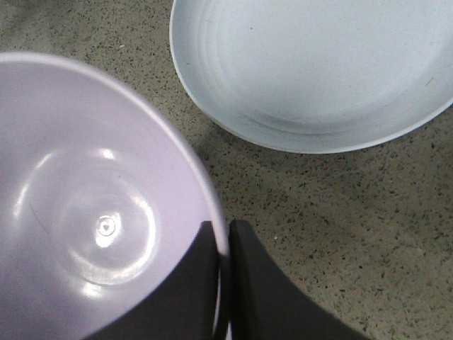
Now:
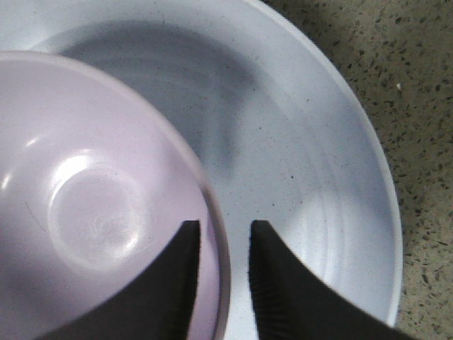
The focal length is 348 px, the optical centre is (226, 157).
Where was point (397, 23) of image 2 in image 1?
out of view
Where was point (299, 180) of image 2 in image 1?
out of view
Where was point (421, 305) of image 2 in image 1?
out of view
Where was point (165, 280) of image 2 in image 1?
on the gripper
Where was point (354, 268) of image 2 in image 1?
out of view
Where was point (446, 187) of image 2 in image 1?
out of view
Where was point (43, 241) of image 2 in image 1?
[262, 31]
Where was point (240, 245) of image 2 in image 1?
[393, 17]
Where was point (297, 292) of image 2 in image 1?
on the gripper
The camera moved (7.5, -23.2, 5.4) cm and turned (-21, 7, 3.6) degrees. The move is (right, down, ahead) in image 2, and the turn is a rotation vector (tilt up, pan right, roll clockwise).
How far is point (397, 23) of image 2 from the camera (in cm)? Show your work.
Match in image 1: out of view, so can't triangulate
Estimated depth ≈ 14.9 cm
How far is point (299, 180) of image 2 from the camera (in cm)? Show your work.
Match in image 1: out of view, so can't triangulate
Estimated depth ≈ 14.9 cm
